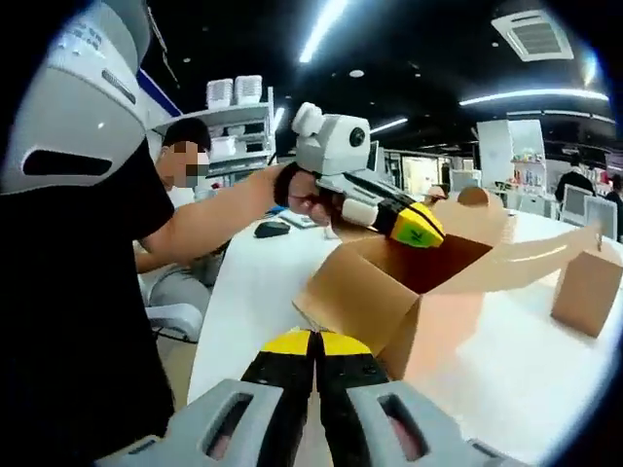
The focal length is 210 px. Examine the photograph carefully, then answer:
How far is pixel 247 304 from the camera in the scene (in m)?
0.236

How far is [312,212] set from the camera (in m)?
0.238

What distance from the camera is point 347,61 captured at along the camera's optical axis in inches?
84.29

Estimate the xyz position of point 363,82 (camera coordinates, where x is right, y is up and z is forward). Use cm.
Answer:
(82.7, 260.7, 271.0)

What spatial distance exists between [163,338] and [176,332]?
3.5 centimetres

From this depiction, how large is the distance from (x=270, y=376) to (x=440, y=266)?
0.597 ft

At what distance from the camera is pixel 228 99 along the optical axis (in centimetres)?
172.1

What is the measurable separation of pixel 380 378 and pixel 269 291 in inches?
8.83

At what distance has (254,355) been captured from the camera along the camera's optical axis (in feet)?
0.495

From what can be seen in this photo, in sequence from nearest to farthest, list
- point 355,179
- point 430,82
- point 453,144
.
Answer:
point 355,179 → point 430,82 → point 453,144

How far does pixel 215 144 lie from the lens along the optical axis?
5.984 ft

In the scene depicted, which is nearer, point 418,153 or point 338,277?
point 338,277

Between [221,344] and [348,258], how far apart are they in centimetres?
14.6

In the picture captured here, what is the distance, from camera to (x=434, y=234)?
15.9 centimetres

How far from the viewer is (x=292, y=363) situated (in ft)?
0.242

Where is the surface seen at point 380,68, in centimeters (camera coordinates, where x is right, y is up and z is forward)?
(99.2, 254.1, 224.0)

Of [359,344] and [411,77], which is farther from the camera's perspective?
[411,77]

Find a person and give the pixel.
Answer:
(89, 292)
